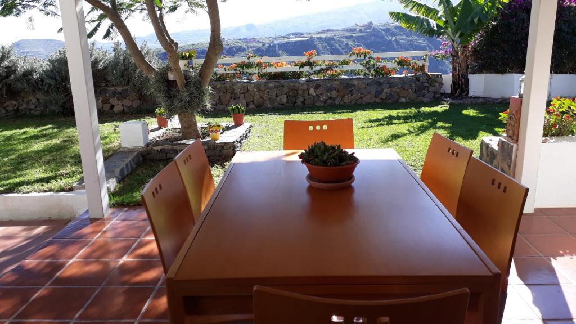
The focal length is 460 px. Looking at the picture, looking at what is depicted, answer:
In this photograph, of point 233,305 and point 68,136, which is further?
point 68,136

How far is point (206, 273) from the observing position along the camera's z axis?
1.27m

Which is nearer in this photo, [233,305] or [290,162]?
[233,305]

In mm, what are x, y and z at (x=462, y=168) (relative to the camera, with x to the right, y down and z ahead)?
(812, 30, 2129)

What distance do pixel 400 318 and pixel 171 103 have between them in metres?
5.78

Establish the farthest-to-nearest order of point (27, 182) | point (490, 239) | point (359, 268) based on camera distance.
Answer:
point (27, 182)
point (490, 239)
point (359, 268)

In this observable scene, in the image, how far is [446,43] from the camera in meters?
11.4

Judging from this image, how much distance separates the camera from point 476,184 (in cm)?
193

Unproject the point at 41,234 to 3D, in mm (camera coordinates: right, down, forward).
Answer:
(-2106, 617, 3896)

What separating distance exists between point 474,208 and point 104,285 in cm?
213

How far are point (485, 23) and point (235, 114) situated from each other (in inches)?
223

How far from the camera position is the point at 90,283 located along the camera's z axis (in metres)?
2.78

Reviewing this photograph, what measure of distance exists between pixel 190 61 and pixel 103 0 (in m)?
3.33

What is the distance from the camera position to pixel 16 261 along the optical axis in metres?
3.33

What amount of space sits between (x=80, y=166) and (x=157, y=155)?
97cm

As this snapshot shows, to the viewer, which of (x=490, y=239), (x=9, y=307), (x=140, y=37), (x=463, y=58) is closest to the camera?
(x=490, y=239)

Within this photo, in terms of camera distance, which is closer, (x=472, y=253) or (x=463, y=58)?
(x=472, y=253)

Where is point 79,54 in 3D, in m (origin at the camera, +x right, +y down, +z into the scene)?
(-1.64, -0.85, 3.60)

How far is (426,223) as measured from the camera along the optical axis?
1594mm

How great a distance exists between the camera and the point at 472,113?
8352 millimetres

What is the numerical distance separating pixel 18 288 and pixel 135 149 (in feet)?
11.8

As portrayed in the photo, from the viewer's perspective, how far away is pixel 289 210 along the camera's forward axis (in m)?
1.78

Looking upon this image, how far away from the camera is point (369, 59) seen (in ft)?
37.0
